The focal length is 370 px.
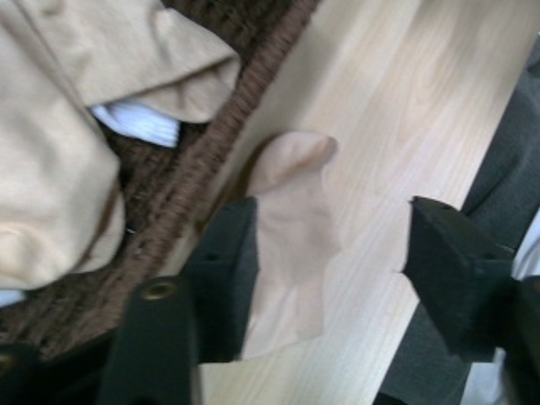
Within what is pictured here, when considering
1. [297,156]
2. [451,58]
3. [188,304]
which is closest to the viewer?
[188,304]

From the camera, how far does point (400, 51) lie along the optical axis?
0.272m

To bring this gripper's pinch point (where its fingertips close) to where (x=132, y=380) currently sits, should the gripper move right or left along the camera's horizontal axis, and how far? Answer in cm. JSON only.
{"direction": "left", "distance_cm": 3.7}

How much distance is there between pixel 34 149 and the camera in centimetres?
18.6

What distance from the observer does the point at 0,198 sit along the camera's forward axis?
0.605ft

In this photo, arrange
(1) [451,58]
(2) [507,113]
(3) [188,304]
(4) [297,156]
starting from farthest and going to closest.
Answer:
(2) [507,113] → (1) [451,58] → (4) [297,156] → (3) [188,304]

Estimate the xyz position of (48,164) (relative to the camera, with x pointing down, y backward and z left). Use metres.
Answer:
(-0.019, -0.189, 0.109)

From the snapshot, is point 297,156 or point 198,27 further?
point 297,156

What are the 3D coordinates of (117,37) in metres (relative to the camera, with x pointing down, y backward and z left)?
(-0.088, -0.202, 0.081)

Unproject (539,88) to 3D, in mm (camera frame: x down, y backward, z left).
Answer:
(-368, -1109, -870)

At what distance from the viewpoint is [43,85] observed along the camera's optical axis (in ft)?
0.616

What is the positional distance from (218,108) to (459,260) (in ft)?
0.585

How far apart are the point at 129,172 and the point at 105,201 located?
26 mm

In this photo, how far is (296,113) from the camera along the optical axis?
25.3 centimetres

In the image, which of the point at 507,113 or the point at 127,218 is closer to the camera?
the point at 127,218

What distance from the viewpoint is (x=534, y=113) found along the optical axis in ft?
1.242

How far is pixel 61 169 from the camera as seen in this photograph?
19.2 centimetres

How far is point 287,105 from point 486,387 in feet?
1.093

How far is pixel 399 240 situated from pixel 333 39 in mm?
154

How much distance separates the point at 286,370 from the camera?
9.58 inches

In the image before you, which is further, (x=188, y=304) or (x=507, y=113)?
(x=507, y=113)

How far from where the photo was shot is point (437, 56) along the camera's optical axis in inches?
10.99

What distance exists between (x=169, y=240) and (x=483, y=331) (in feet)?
0.314

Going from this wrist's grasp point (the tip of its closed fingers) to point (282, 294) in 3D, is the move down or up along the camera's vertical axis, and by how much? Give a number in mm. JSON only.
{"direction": "down", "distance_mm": 54}

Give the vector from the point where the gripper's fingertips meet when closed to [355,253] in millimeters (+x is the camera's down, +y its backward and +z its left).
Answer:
(29, -145, -42)

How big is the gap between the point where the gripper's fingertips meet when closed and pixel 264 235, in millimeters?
130
